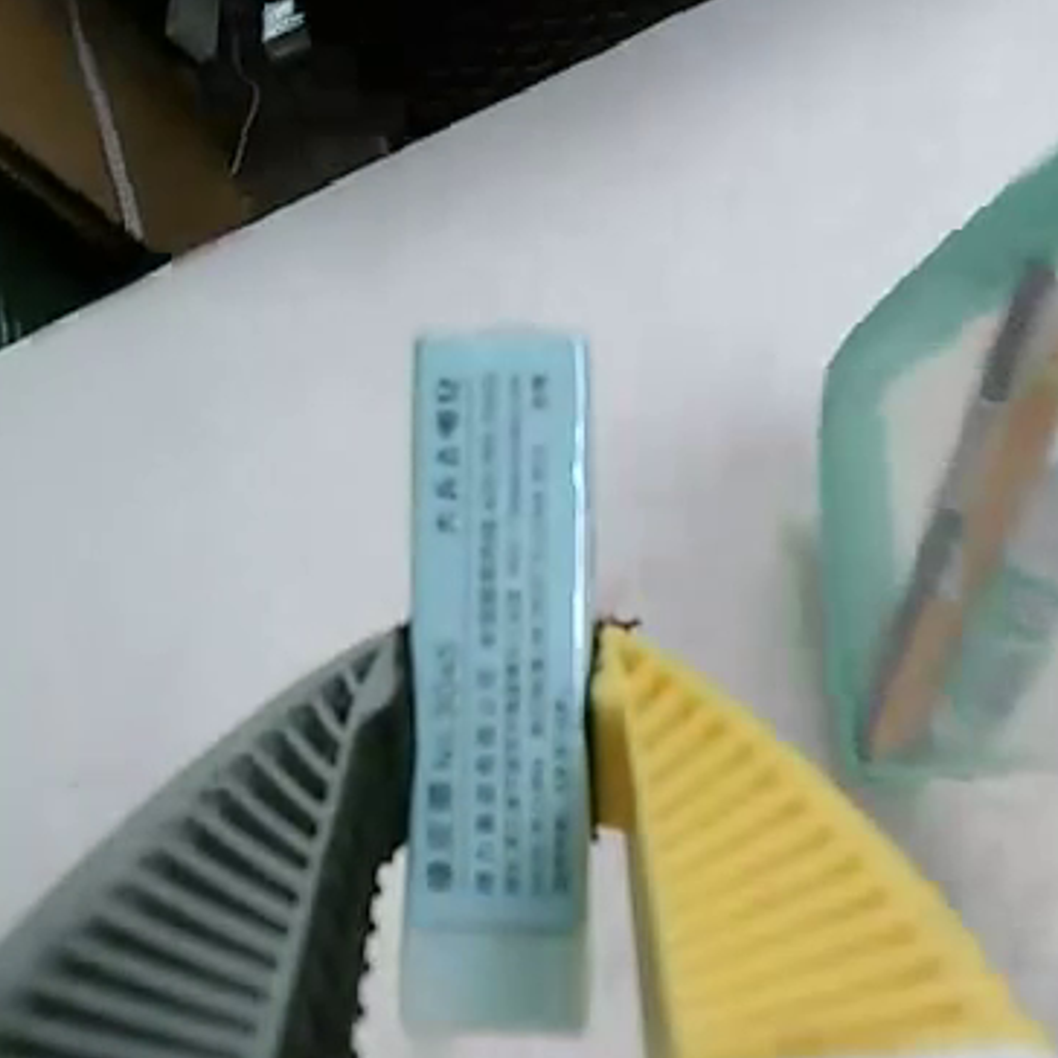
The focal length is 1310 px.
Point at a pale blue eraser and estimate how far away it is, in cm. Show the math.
Location: (501, 495)
Opposite edges: (495, 329), (495, 1030)
Apparent span = 1030 - 329 = 701 px
Real span ≈ 6.7 cm
Depth = focal length * real span / apparent span = 1310 * 6.7 / 701 = 12.5 cm
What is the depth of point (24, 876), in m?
0.44
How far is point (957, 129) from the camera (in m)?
0.48
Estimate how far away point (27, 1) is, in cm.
129.4
